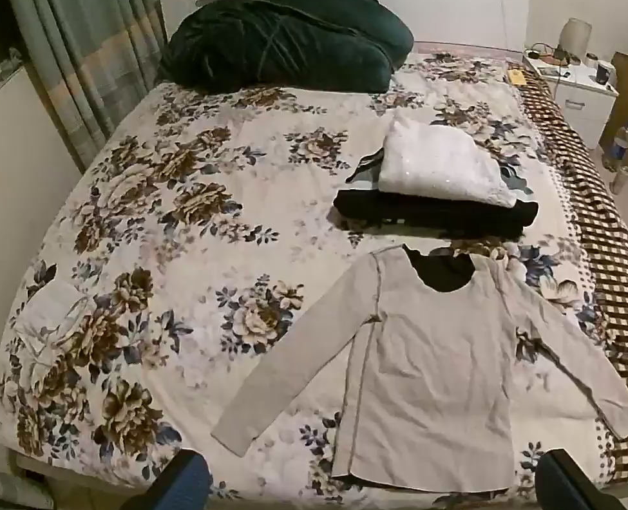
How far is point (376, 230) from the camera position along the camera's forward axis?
950mm

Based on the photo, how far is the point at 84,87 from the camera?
149.4 cm

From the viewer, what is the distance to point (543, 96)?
1.39 meters

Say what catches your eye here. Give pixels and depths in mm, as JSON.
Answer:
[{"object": "floral bed", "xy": [162, 260], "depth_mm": 1013}, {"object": "beige long-sleeved shirt", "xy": [426, 376], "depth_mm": 699}, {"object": "dark green blanket", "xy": [285, 38], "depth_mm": 1408}]

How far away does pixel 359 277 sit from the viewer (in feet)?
2.85

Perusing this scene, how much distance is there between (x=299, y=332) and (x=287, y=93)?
3.456ft

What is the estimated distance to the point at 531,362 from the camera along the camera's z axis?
2.233 ft

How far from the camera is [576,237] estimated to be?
0.85m

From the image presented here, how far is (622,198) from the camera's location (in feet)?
5.38

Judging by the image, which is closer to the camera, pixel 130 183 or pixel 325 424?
pixel 325 424

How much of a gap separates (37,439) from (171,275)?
0.57 meters

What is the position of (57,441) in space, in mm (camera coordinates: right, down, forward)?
(-660, 413, 754)

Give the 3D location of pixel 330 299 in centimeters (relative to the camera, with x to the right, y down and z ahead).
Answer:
(3.4, 9.4, 84.4)

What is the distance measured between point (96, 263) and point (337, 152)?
0.79 metres

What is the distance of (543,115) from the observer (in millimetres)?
1271

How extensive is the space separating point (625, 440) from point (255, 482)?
0.77 metres

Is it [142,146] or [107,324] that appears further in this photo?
[142,146]

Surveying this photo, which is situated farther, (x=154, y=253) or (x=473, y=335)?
(x=154, y=253)
